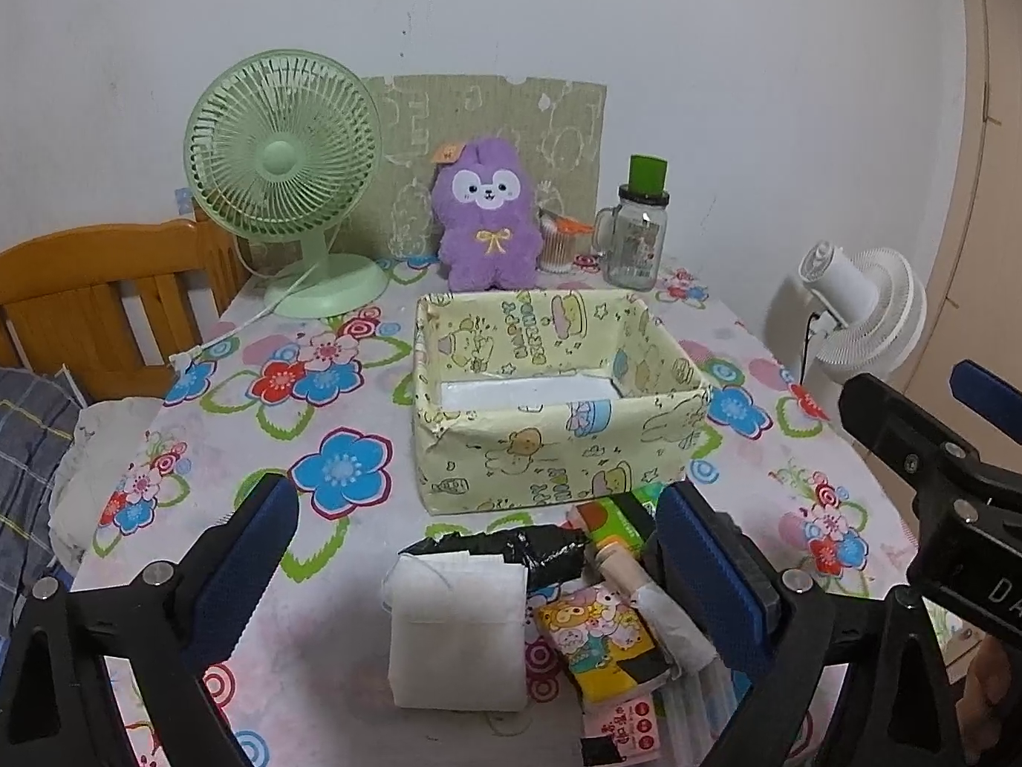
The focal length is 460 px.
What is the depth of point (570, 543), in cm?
26.0
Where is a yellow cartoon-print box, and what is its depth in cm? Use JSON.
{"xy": [496, 459], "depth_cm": 27.6}
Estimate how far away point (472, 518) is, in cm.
31.0
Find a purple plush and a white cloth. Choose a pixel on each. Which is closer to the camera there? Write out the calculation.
Purple plush: at (483, 198), depth ≈ 57.3 cm
White cloth: at (459, 606), depth ≈ 21.0 cm
Compare the depths: 21.0 < 57.3
Closer: white cloth
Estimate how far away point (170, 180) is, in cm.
58.4
